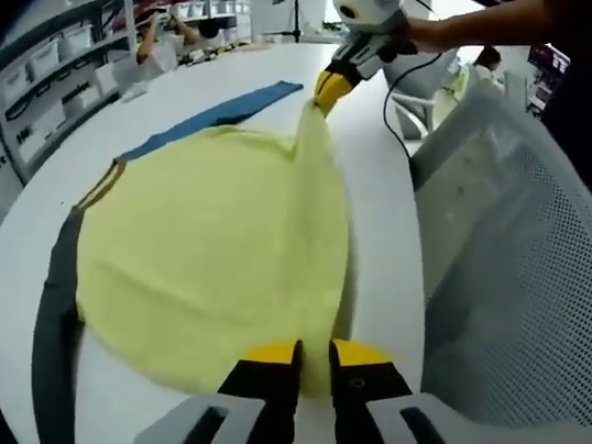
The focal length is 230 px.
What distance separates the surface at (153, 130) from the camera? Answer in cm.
41.0 cm
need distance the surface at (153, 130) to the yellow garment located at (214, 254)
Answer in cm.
39.0 cm
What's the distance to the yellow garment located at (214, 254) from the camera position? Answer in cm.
20.2 cm
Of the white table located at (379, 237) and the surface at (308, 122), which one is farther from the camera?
The surface at (308, 122)
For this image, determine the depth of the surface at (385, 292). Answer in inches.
6.9 in
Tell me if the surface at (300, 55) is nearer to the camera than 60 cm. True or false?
False
